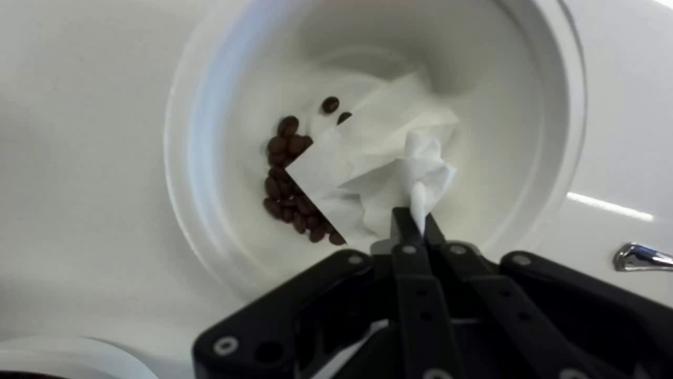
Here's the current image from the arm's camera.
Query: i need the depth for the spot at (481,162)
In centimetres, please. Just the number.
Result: 19.8
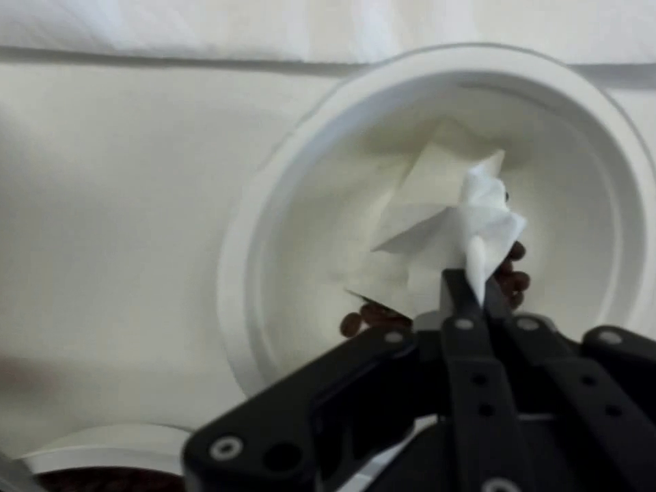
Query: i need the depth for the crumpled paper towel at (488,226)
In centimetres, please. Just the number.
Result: 16.0
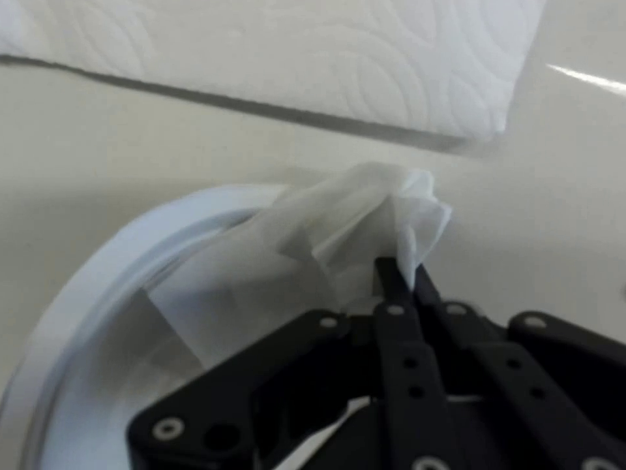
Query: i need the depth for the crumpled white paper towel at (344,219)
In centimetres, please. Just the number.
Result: 17.4
